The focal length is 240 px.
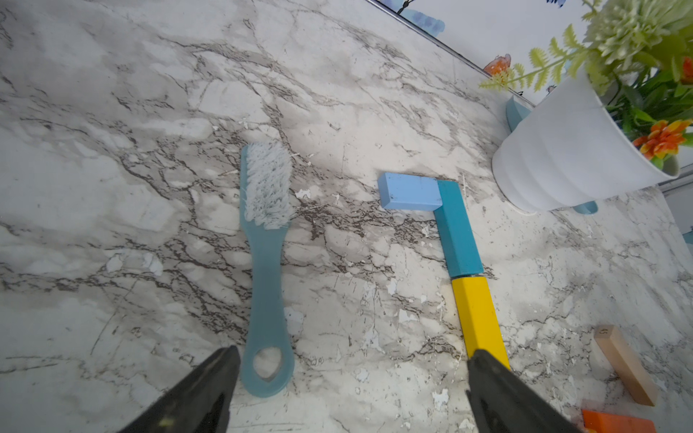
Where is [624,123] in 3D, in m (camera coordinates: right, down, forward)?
(0.238, -0.079, 0.211)

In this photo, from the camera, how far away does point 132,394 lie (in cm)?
12.5

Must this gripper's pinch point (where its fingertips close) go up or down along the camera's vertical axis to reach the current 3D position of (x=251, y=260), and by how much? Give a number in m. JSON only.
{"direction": "up", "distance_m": 0.025}

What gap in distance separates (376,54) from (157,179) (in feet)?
0.903

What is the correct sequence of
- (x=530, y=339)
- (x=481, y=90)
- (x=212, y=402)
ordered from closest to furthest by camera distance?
(x=212, y=402) < (x=530, y=339) < (x=481, y=90)

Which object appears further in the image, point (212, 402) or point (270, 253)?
point (270, 253)

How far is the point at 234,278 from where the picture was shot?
0.161m

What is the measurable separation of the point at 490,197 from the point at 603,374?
213mm

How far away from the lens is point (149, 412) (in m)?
0.062

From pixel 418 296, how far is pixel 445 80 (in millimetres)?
294

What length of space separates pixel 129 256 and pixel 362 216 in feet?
0.527

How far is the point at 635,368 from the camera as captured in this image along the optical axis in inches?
10.20

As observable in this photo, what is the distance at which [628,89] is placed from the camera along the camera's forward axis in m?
0.208

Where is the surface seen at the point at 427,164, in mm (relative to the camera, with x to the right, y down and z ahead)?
(87, -58, 271)

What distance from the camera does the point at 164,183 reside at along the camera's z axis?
0.164 m

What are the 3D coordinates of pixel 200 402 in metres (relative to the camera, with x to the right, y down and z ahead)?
(-0.045, 0.051, 0.073)

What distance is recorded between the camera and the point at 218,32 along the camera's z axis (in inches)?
8.84

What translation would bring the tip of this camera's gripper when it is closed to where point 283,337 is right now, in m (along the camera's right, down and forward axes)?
(-0.043, 0.021, 0.063)

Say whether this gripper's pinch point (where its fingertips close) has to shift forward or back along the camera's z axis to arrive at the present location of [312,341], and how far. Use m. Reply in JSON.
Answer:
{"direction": "forward", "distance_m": 0.070}

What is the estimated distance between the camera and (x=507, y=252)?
0.889 feet

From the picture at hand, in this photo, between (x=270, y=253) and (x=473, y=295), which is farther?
(x=473, y=295)

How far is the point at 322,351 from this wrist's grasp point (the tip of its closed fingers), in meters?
0.080

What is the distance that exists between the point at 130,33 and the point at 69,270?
0.175 meters

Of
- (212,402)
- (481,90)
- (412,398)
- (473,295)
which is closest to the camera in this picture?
(212,402)

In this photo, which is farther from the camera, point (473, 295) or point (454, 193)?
point (454, 193)

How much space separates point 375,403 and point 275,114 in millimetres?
229

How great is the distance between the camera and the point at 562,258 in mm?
307
